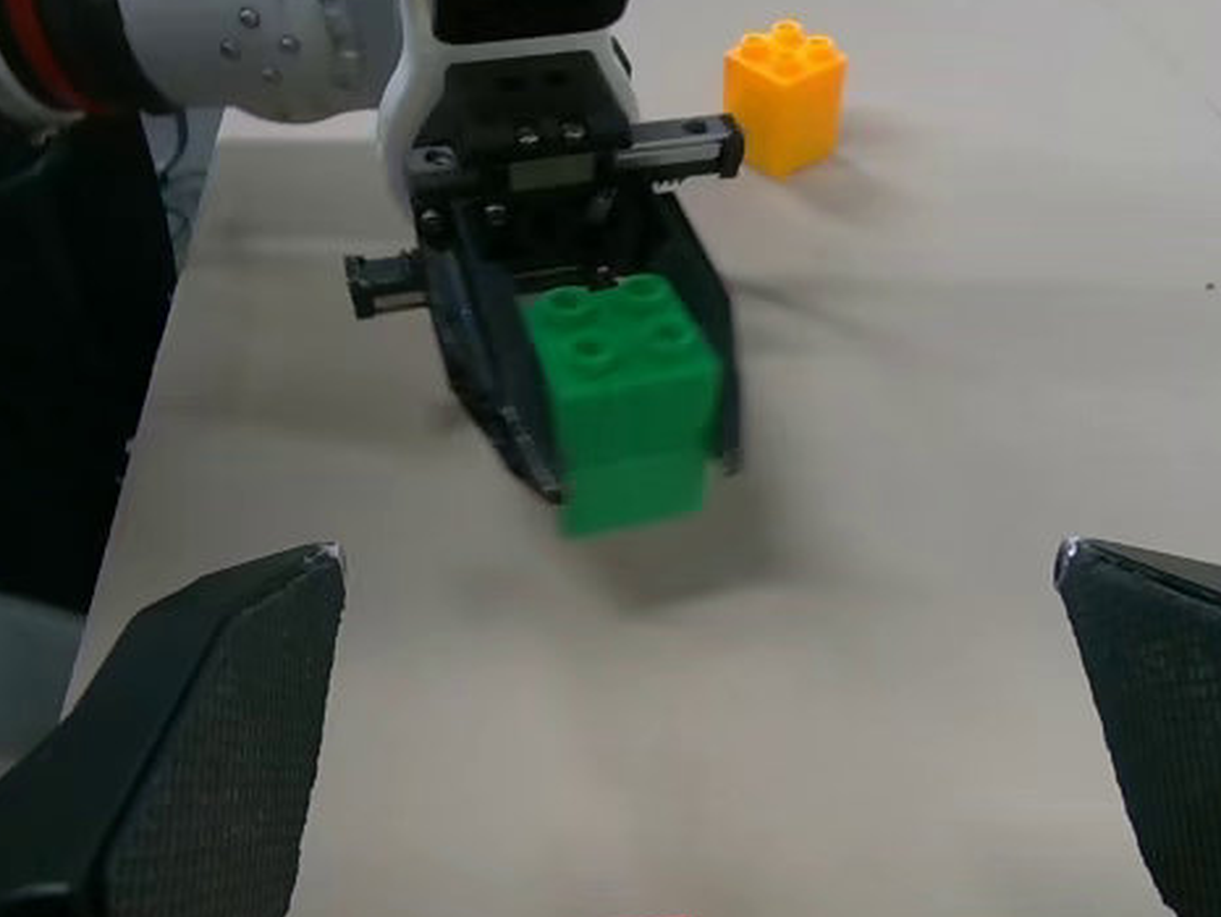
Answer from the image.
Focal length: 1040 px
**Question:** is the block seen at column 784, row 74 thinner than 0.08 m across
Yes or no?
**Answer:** Yes.

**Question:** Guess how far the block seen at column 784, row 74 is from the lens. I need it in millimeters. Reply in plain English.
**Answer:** The camera is separated from the block seen at column 784, row 74 by 344 mm.

